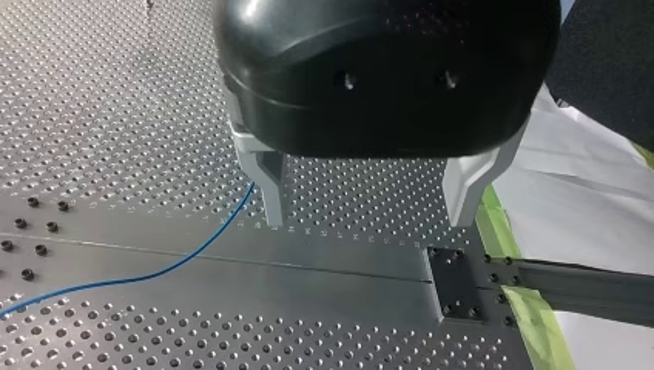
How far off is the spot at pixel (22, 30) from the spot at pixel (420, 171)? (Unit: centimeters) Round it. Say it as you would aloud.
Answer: Sixty-five centimetres
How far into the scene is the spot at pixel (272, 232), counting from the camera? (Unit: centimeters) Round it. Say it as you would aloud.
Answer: Fifty-five centimetres
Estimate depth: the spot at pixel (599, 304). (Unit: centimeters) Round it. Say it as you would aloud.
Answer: Fifty-nine centimetres
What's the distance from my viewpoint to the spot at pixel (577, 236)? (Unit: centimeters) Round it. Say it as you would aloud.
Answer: Sixty-seven centimetres
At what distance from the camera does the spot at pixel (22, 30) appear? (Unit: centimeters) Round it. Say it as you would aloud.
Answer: Seventy-two centimetres
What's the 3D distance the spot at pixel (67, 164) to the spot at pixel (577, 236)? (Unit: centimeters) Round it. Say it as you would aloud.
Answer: Sixty-eight centimetres
